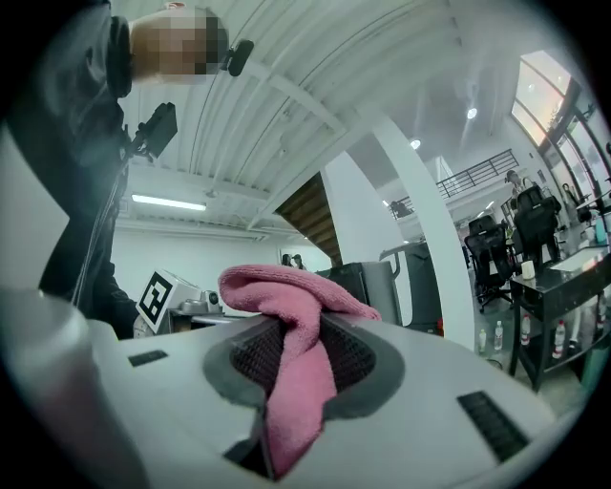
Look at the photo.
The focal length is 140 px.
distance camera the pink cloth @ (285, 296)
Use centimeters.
Roughly 9.3cm.
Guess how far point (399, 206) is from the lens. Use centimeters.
Roughly 629.5cm.
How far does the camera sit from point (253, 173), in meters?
Roughly 2.175m.
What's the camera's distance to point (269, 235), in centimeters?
Roughly 392.2cm.
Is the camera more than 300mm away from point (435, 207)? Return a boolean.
True
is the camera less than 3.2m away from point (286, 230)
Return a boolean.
False
